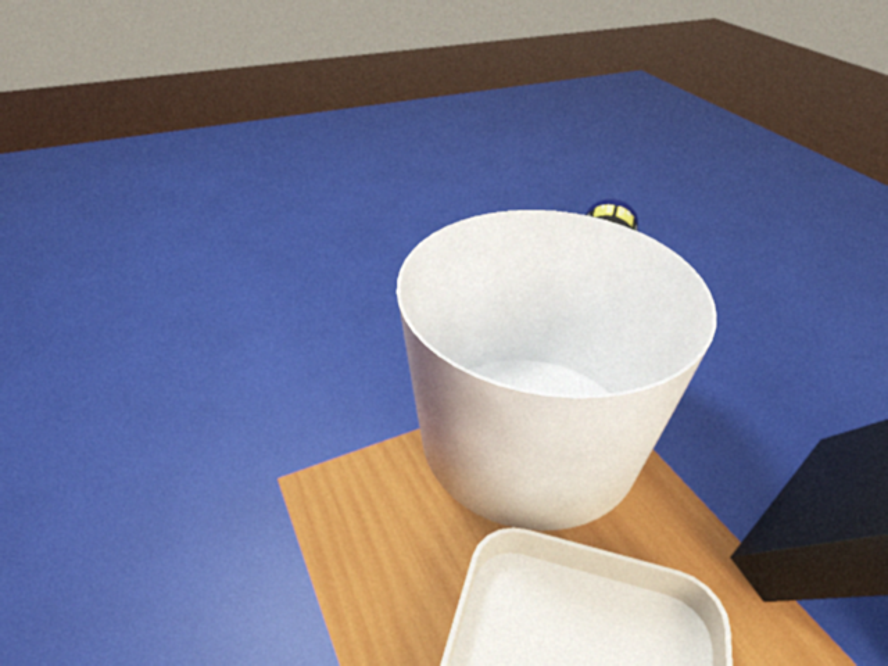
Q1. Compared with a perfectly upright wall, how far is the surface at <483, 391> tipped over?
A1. 5 deg

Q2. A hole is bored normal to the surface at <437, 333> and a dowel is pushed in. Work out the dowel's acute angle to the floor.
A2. 6 deg

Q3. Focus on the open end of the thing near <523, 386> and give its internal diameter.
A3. 20.2 cm

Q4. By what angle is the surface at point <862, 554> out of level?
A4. 90 deg

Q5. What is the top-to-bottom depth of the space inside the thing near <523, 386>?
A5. 14.4 cm

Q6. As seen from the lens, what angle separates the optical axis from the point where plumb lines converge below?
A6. 50 deg

